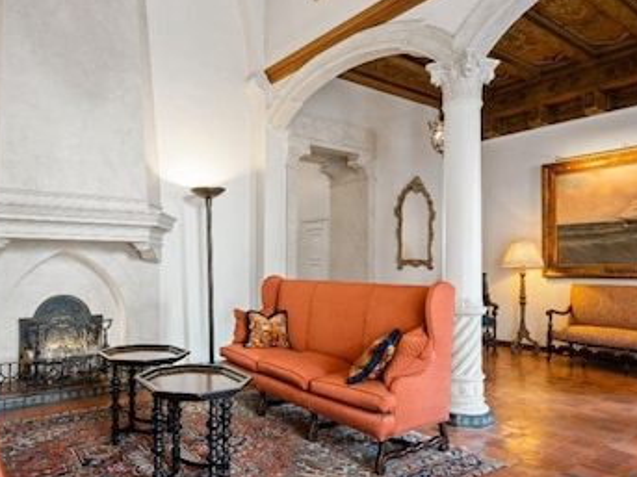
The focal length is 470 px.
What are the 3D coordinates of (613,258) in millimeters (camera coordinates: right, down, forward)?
(3716, 291, 6413)

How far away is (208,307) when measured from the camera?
5371 millimetres

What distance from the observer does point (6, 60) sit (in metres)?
4.08

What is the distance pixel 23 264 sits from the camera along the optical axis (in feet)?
14.2

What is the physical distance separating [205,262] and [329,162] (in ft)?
9.86

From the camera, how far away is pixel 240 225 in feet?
19.4

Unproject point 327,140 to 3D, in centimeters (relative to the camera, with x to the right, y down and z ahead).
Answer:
(8, -139, 686)

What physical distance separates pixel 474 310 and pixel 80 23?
451 cm

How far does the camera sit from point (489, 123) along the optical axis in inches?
308

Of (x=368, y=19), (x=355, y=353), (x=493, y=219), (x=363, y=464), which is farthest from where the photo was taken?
(x=493, y=219)

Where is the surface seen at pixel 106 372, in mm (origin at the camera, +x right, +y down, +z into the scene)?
(-2218, 1393, 4587)

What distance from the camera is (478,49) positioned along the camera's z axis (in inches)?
152

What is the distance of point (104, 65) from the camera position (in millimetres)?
4631

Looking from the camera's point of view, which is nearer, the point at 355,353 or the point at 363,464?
the point at 363,464

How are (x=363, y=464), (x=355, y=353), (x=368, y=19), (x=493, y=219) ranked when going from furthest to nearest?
(x=493, y=219) → (x=368, y=19) → (x=355, y=353) → (x=363, y=464)

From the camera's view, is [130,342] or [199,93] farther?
[199,93]

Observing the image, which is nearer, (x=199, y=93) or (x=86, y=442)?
(x=86, y=442)

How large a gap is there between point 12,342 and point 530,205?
6963mm

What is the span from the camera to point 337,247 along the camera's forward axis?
801 centimetres

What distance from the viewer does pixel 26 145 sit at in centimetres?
414

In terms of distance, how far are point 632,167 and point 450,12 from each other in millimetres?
3856

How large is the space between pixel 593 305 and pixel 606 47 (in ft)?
10.4

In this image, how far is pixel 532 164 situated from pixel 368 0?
3.95m
